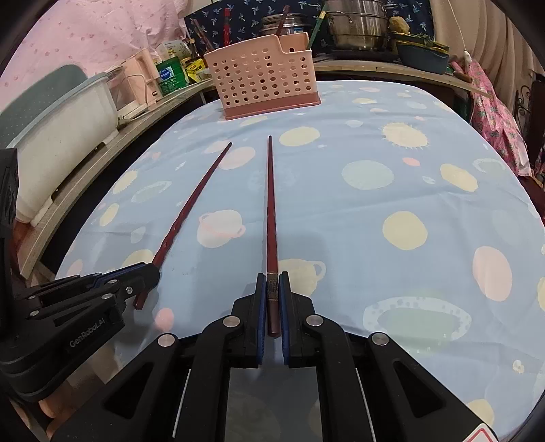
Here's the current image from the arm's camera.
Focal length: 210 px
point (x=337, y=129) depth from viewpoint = 10in
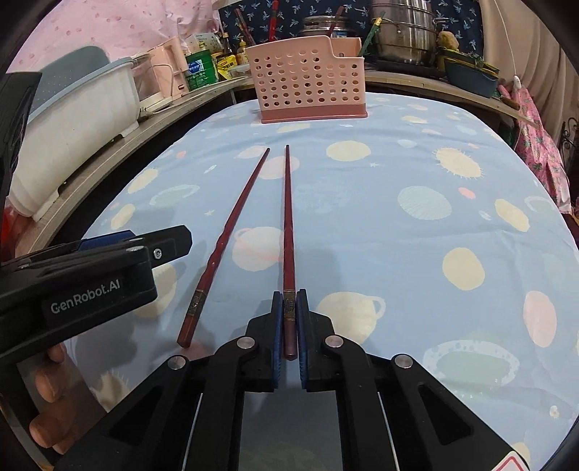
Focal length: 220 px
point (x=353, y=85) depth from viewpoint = 11in
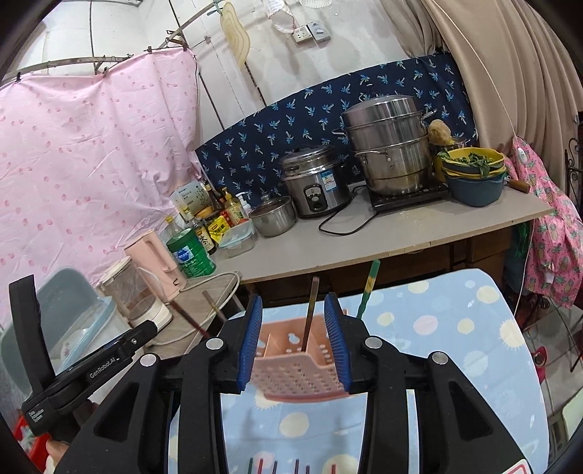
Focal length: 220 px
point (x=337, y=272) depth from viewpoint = 27in
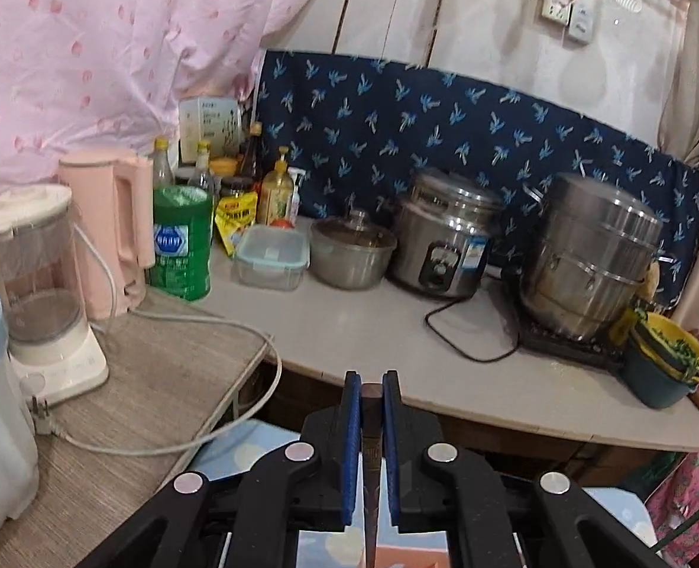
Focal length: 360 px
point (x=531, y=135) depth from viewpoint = 32in
